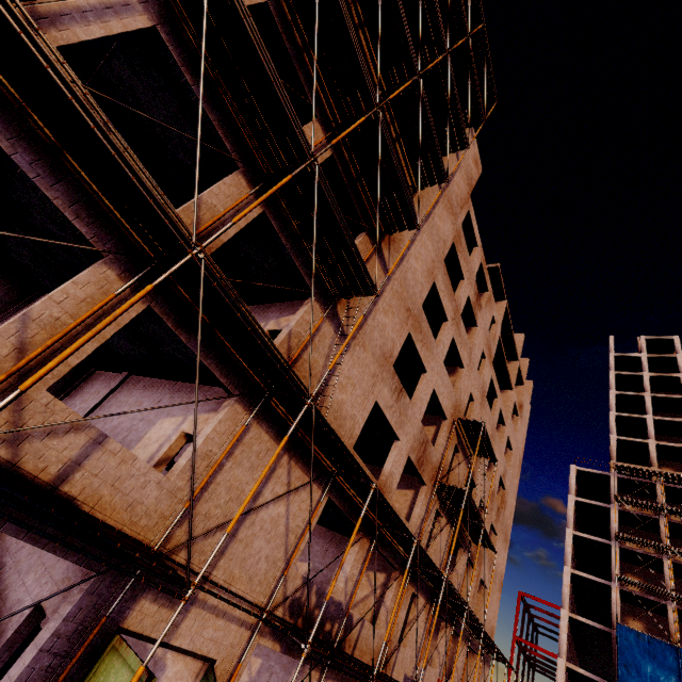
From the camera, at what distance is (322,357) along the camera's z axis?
10.9 meters

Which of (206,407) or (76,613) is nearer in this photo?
(76,613)

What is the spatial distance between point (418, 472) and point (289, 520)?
28.3ft

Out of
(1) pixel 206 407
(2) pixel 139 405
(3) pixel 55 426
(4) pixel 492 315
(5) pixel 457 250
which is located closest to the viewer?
(3) pixel 55 426

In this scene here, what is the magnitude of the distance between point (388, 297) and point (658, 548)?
137ft

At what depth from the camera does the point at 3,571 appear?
7953 mm

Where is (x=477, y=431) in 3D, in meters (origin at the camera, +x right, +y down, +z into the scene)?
(8.00, 5.26, 19.92)

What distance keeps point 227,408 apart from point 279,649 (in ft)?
23.3

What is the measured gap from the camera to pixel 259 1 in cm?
897

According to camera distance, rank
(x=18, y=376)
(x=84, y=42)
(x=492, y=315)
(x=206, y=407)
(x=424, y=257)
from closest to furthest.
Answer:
1. (x=18, y=376)
2. (x=84, y=42)
3. (x=206, y=407)
4. (x=424, y=257)
5. (x=492, y=315)

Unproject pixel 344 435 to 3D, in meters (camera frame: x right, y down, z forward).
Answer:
(0.13, 3.26, 11.80)

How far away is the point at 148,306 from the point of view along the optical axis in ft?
22.5

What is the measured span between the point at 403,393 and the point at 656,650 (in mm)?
35918

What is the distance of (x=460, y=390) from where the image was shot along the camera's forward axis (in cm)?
2116

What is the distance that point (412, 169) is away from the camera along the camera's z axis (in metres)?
15.1

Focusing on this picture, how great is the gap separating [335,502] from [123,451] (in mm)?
7130

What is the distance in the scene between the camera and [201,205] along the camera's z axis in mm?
7676

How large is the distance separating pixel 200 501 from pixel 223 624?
3169 mm

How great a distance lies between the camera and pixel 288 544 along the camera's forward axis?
9.70 metres

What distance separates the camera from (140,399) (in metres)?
11.7

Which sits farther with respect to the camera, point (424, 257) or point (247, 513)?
point (424, 257)

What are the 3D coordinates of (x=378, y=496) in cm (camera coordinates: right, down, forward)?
(114, 466, 1024)

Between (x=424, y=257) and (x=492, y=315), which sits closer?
(x=424, y=257)
